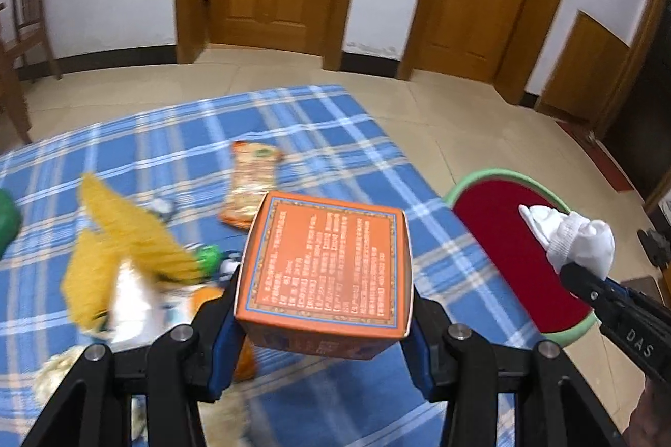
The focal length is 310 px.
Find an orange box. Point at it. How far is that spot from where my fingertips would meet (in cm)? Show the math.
Where the fingertips would meet: pixel (323, 273), depth ≈ 13.1 cm
Orange box: pixel (326, 272), depth ≈ 8.6 cm
Forward = object depth - fingertip depth = 8.6 - 13.1 = -4.5 cm
Right of the fingertips ≈ 0.1 cm
Down from the fingertips ≈ -1.2 cm
Straight-line distance = √(forward² + right² + down²) = √((-4.5)² + 0.1² + (-1.2)²) = 4.7 cm
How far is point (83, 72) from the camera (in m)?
1.56
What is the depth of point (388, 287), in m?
0.09
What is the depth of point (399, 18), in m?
1.54
